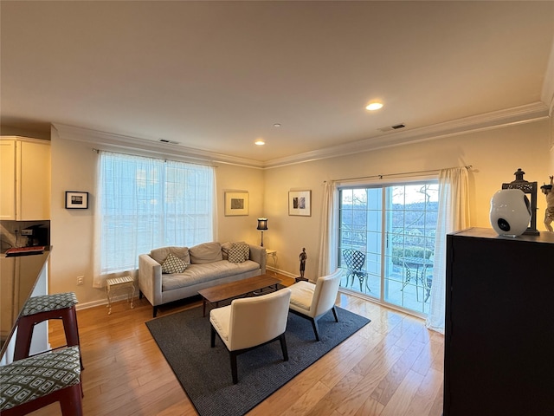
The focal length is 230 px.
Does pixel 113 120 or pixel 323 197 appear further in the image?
pixel 323 197

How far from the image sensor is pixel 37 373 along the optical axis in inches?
41.0

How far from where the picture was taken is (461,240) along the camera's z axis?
3.74ft

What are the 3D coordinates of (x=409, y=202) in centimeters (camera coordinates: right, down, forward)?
(194, -8, 332)

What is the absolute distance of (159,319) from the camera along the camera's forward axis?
3047 millimetres

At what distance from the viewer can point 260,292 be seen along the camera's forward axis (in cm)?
381

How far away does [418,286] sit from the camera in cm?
327

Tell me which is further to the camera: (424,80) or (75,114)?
(75,114)

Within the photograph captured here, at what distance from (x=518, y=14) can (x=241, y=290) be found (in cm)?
337

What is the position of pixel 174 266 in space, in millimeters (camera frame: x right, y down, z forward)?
(-1631, 929, 3607)

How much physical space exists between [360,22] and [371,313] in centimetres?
340

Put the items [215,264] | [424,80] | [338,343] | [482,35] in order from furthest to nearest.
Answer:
[215,264]
[338,343]
[424,80]
[482,35]

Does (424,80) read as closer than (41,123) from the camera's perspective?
Yes

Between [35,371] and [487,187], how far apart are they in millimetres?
4014

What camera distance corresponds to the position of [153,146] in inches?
152

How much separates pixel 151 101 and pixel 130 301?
3.06 meters

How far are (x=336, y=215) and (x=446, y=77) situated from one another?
8.42ft

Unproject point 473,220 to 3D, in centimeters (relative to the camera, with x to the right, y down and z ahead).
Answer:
(234, 15, 270)

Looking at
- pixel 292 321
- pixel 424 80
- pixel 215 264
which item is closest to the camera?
pixel 424 80

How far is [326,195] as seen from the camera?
4.14 meters

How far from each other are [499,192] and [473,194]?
1886mm

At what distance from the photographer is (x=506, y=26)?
1.31m

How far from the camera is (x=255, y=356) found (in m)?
2.33
